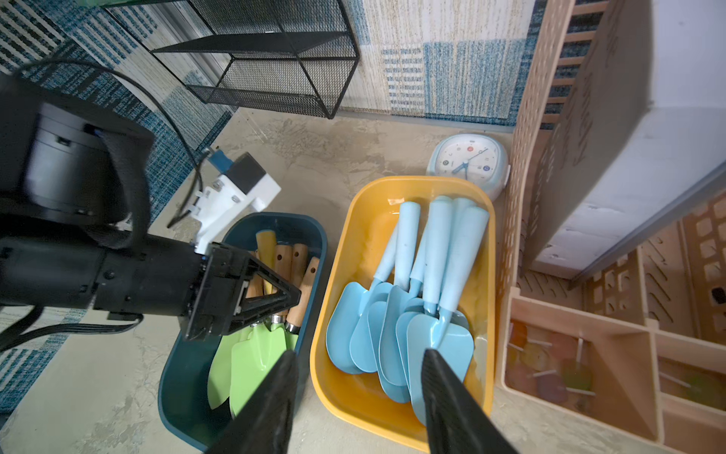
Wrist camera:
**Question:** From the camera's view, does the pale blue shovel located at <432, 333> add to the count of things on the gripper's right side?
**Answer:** yes

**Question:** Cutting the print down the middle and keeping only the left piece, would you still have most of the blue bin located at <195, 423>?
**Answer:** yes

